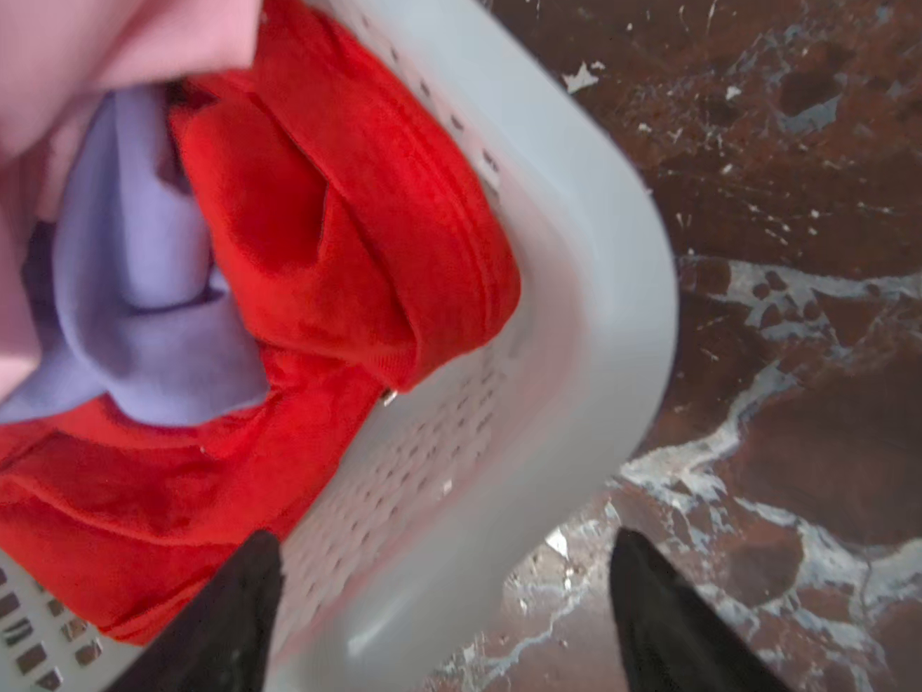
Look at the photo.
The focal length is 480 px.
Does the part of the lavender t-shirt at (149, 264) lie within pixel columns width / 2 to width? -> No
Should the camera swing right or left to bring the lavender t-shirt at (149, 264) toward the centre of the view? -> Left
